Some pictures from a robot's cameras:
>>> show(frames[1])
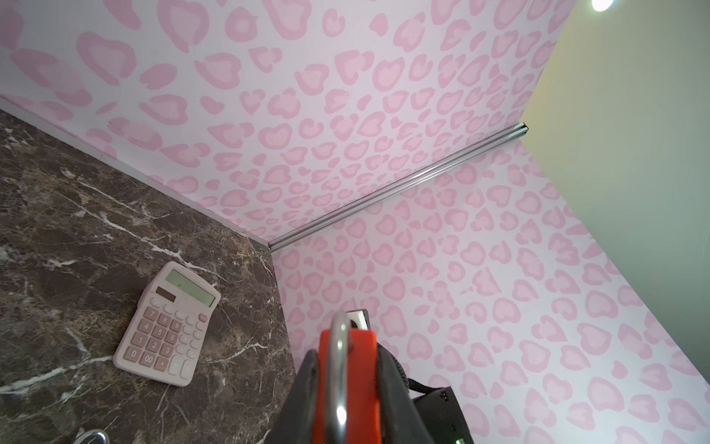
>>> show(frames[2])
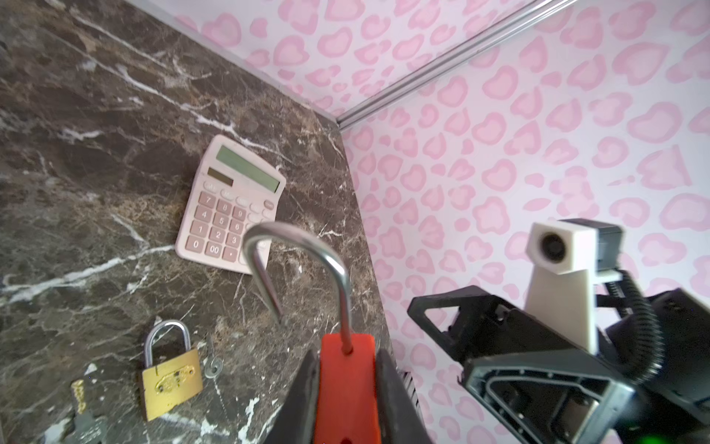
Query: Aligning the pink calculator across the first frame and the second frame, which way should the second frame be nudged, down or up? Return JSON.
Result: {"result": "down"}
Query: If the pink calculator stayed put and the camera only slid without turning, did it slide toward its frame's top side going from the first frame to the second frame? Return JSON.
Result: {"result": "no"}
